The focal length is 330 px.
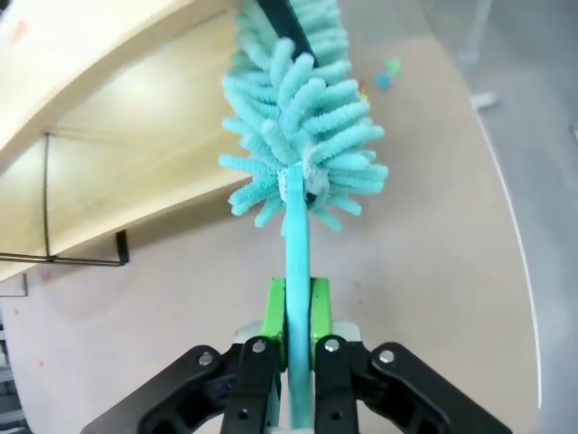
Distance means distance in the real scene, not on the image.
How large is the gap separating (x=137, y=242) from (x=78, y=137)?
0.207 metres

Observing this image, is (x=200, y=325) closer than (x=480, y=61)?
Yes

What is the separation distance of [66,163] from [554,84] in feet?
5.191

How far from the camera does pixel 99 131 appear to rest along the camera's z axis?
1.131 ft

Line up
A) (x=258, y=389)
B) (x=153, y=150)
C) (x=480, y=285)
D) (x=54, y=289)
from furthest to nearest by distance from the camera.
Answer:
1. (x=54, y=289)
2. (x=480, y=285)
3. (x=153, y=150)
4. (x=258, y=389)

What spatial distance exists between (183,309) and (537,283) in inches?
44.20

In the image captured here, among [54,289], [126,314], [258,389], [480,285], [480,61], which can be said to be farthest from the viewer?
[480,61]

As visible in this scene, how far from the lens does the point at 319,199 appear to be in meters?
0.163

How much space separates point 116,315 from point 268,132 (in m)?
0.509

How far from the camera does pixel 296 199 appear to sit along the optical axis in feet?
0.478

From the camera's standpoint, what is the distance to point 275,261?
0.428 metres

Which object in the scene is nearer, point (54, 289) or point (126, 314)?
point (126, 314)

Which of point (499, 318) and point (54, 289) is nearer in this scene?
point (499, 318)

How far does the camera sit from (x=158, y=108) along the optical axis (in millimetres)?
317

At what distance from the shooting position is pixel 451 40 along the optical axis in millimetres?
1044

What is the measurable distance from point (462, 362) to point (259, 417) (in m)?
0.369

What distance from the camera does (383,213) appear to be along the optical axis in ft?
1.289

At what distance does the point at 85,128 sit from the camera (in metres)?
0.356

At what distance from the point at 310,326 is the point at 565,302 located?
1265 millimetres

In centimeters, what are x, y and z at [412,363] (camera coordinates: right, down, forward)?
(3.8, 4.3, 8.9)

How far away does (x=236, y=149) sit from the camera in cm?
28.1

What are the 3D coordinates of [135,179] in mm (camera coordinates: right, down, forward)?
(-163, -46, 316)

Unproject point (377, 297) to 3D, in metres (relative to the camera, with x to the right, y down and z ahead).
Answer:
(0.109, 0.091, 0.384)
